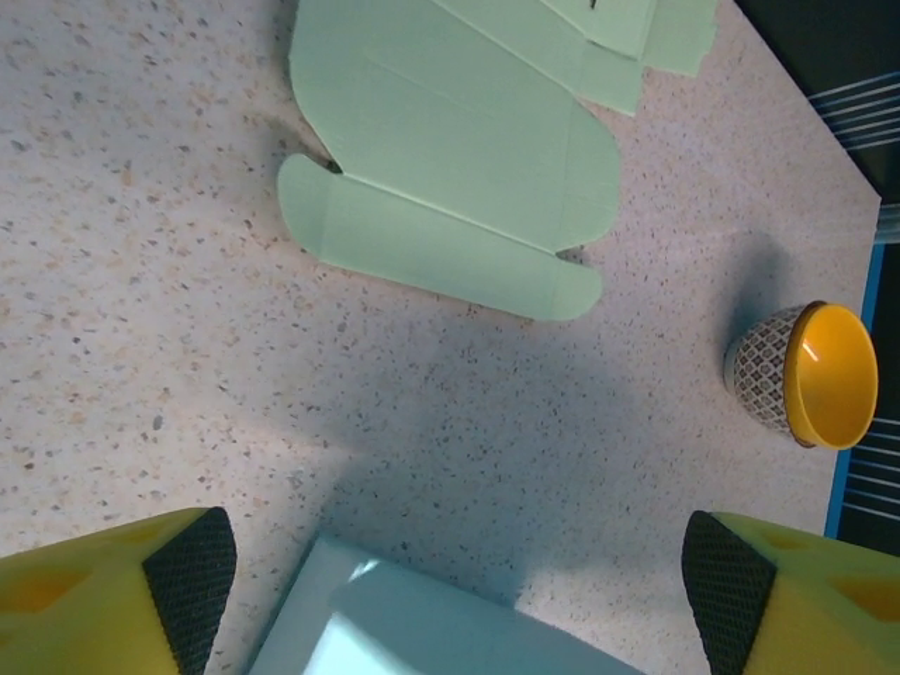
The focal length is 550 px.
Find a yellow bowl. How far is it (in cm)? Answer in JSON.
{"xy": [830, 364], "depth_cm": 45.1}
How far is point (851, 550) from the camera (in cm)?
7.3
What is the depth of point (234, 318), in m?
0.225
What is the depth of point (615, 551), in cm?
38.8
